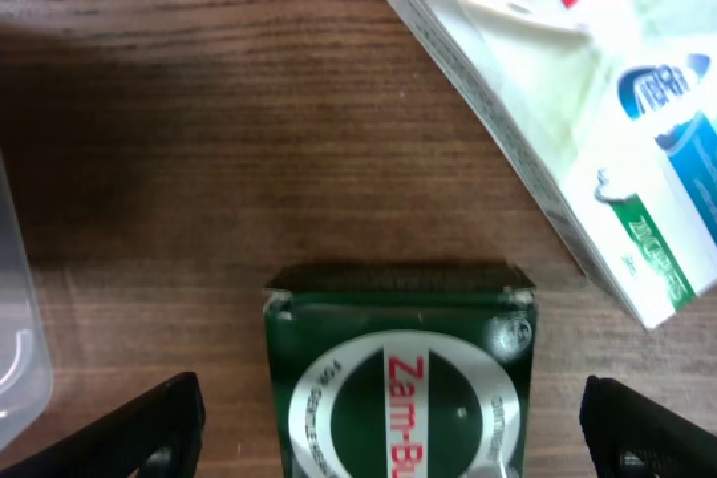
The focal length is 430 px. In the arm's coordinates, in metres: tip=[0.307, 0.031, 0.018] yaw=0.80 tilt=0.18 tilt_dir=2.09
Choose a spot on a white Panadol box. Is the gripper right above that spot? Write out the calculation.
White Panadol box: pixel (634, 94)
Spot straight below the gripper: (402, 391)
Offset right in the image ≈ 0.043 m
Offset up in the image ≈ 0.064 m
Image right, in the arm's axes = (cos(yaw), sin(yaw)) = (cos(0.80), sin(0.80)) = (0.697, 0.717)
Image up, in the arm's axes = (-sin(yaw), cos(yaw)) = (-0.717, 0.697)
Move = offset right × image right + offset up × image up = 0.043 × (0.697, 0.717) + 0.064 × (-0.717, 0.697) = (-0.016, 0.075) m
New position = tip + move = (0.307, 0.031) + (-0.016, 0.075) = (0.291, 0.106) m
Distance to move = √((-0.016)² + 0.075²) = 0.077 m
Lined up (within 0.02 m)? 0.077 ≥ 0.02, so no
